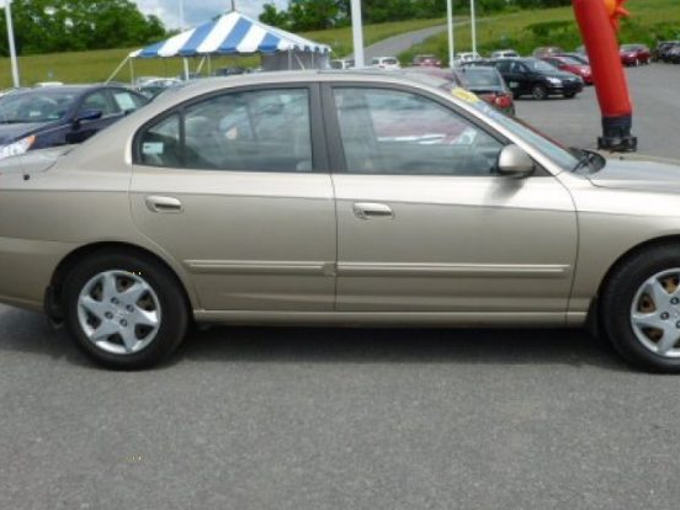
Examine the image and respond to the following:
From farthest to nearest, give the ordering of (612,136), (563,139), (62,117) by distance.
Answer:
(563,139), (612,136), (62,117)

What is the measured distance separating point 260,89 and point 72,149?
1.19 metres

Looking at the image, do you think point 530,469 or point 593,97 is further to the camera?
point 593,97

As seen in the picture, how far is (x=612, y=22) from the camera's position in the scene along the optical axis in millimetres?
13640

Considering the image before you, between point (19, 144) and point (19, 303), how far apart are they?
6046 mm

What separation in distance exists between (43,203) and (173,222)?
752 mm

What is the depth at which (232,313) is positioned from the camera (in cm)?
475

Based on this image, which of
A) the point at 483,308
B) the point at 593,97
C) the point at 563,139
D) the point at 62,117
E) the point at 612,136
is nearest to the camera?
the point at 483,308

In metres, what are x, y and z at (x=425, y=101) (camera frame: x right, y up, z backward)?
(0.45, 0.81, -4.60)

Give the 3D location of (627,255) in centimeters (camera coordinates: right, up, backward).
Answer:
(145, 0, -440)

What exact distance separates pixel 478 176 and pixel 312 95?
984mm

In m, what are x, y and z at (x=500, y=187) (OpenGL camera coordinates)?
(0.81, 0.34, -4.41)

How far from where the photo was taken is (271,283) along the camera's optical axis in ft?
15.2

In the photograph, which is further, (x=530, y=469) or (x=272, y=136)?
(x=272, y=136)

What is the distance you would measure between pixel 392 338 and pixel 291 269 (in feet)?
3.04

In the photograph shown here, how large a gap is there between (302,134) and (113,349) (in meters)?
1.53

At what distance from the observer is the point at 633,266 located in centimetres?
434

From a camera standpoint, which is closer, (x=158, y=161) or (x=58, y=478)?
(x=58, y=478)

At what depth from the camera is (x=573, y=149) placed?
5.28 m

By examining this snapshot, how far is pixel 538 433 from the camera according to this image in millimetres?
3854

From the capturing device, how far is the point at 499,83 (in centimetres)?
1937

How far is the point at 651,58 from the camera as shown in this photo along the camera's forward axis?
59.5 meters

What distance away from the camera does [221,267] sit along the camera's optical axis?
4634 mm
